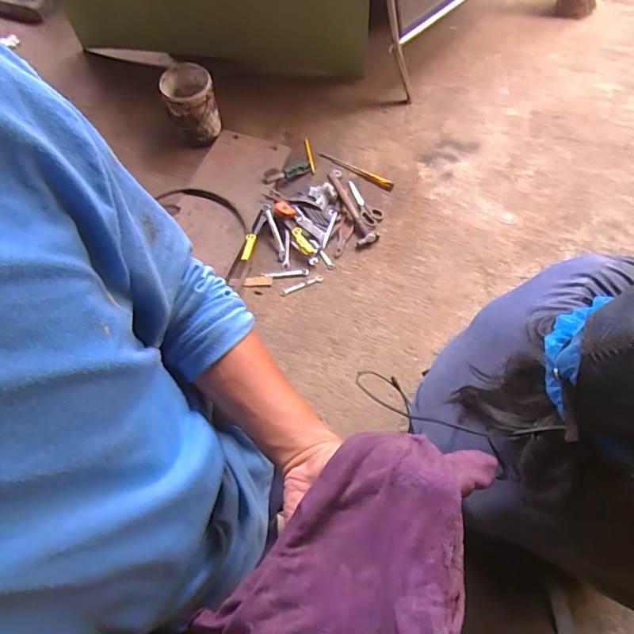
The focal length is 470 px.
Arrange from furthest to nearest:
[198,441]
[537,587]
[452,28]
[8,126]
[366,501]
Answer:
[452,28] > [537,587] > [198,441] > [366,501] > [8,126]

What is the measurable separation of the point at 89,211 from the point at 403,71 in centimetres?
199.5

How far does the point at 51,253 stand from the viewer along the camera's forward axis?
222 mm

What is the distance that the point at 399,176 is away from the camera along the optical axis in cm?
177.3

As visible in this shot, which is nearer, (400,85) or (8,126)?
(8,126)

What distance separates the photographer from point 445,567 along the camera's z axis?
286 millimetres

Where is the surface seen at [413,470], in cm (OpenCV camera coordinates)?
(6.5, 10.4, 31.7)

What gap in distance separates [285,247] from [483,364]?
112.1cm

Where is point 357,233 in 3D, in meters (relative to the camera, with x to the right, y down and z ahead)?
(0.142, -0.296, 1.654)

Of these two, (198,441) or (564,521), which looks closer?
(198,441)

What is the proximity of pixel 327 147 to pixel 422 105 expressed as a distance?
0.47 m

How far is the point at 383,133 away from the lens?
6.190 ft

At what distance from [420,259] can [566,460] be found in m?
1.17

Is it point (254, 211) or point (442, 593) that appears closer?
point (442, 593)

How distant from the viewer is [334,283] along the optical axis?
5.194 ft

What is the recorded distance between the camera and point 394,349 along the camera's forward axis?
1.45m

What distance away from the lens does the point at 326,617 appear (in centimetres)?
28.3

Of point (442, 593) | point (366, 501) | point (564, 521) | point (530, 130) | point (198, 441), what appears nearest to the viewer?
point (442, 593)

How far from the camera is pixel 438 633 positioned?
26.5cm

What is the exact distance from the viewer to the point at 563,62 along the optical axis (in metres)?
2.02

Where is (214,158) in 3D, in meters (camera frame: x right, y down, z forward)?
(-0.406, -0.628, 1.848)

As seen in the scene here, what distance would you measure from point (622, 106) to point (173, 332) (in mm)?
2223

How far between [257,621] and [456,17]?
2.53 meters
